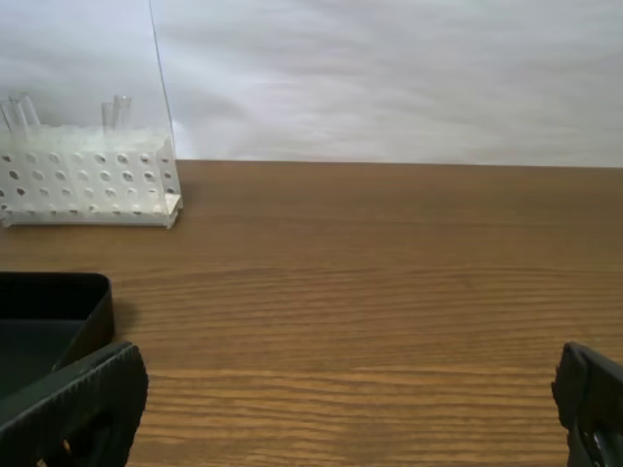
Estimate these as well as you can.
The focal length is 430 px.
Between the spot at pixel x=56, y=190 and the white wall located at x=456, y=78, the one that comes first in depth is the spot at pixel x=56, y=190.
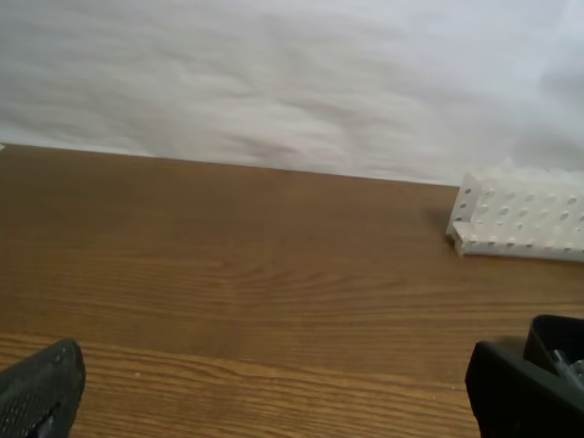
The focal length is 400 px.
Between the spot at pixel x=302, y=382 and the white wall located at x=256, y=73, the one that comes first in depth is the spot at pixel x=302, y=382.
